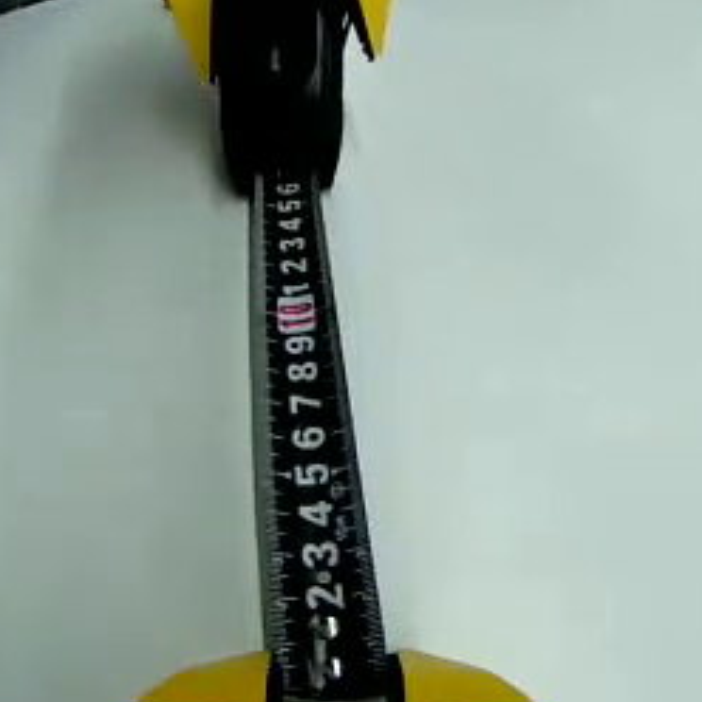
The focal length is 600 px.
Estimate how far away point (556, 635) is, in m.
0.128
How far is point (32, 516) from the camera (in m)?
0.146
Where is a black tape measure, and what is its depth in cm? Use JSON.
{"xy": [324, 626], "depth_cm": 11.5}
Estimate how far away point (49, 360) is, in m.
0.177
